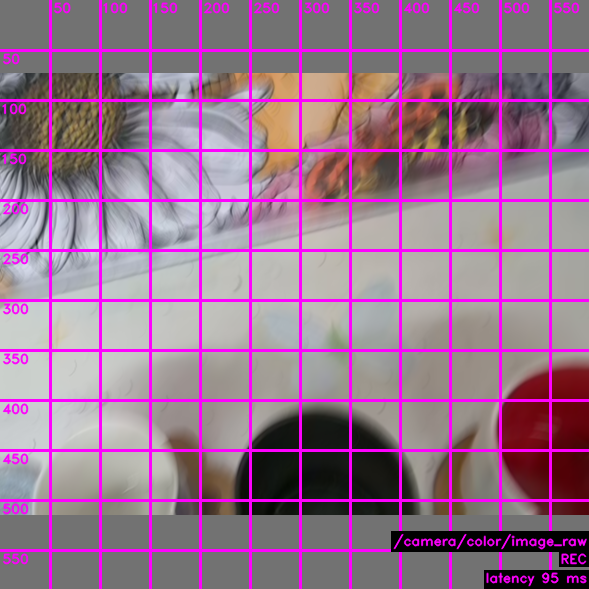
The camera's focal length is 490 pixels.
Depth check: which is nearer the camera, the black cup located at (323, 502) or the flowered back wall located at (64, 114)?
black cup
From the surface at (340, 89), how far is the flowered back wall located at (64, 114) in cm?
21.7
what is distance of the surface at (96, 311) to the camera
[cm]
43.4
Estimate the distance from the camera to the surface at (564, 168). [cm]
47.1
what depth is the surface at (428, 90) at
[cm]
44.4
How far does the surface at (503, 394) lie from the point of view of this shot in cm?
26.2
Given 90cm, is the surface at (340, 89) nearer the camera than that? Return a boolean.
true
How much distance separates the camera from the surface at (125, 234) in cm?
48.3
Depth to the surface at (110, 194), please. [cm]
44.3
